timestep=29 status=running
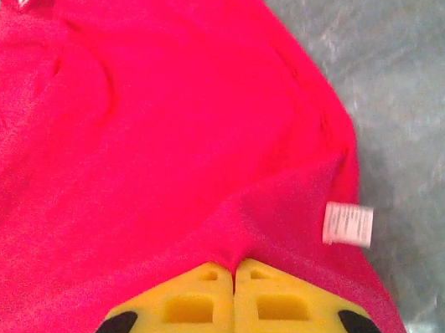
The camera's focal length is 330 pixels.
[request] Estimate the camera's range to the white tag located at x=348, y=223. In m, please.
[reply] 0.275 m
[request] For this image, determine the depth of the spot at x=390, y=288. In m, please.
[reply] 0.278 m
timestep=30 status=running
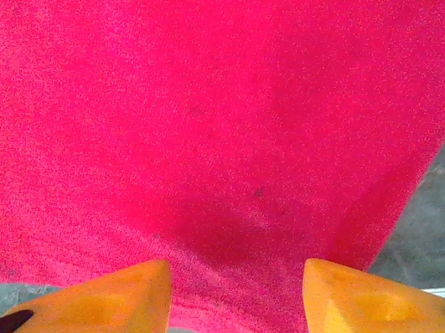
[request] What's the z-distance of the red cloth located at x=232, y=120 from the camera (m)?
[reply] 0.087 m
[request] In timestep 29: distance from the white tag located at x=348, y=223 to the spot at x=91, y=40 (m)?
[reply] 0.351 m
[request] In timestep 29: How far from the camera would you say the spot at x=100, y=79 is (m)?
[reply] 0.386 m
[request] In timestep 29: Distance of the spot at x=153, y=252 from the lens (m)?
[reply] 0.342 m
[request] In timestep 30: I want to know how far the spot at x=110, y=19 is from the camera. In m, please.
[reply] 0.081 m
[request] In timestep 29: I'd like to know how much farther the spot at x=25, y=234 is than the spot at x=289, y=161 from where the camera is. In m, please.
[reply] 0.115 m
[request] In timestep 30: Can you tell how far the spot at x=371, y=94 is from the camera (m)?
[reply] 0.077 m
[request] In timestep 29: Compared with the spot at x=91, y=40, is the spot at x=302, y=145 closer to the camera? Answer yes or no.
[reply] yes
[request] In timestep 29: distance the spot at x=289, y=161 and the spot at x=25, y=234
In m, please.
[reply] 0.337 m
